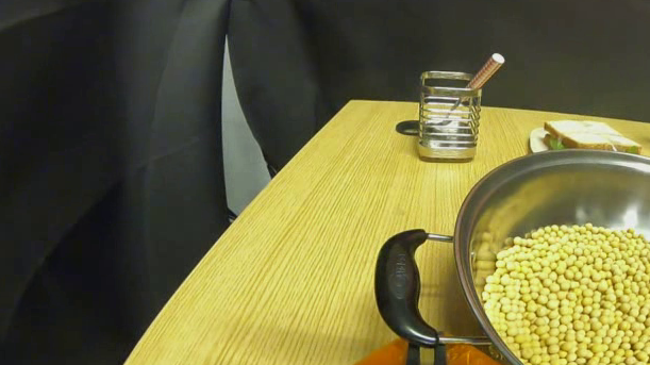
Prompt: How far from the camera would you say the plate at (537, 142) is?
Response: 39.6cm

Prompt: Can you tell how far the spot at pixel (152, 294) is from the camera?
Response: 64.7cm

Prompt: Between the steel pot at (646, 191) and the spot at pixel (152, 294), how far is it?
Response: 85.6cm

